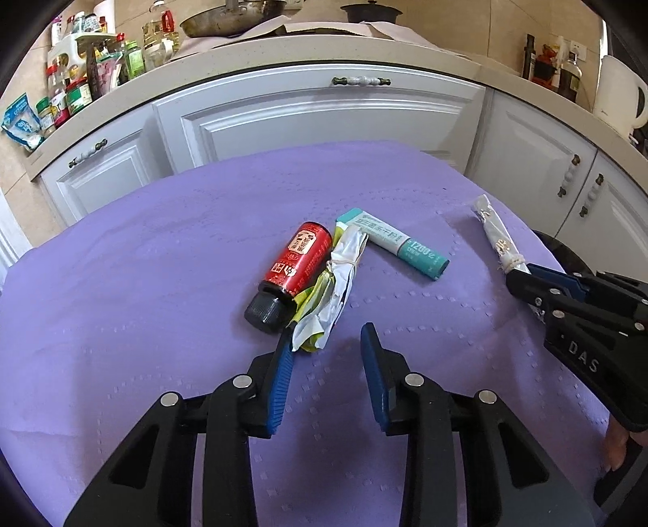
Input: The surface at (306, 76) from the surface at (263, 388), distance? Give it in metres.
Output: ~0.48 m.
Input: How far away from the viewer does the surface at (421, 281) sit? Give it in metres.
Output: ~0.15 m.
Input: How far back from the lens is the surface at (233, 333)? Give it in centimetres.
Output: ~13 cm.
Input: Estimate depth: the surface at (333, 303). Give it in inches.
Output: ~5 in.
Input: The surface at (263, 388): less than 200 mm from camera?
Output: Yes.
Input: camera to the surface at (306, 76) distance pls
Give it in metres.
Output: ~0.35 m.
